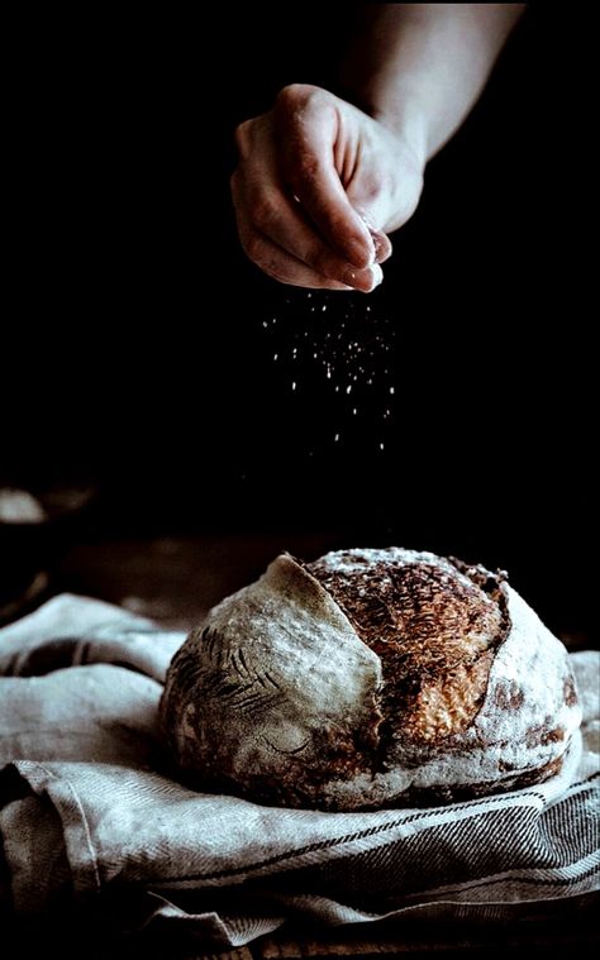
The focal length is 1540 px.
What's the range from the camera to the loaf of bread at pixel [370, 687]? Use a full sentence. Relative to the camera, the loaf of bread at pixel [370, 687] sits at a depth of 80.2 centimeters.
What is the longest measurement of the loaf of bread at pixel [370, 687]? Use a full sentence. The overall length of the loaf of bread at pixel [370, 687] works out to 21.5 centimeters.
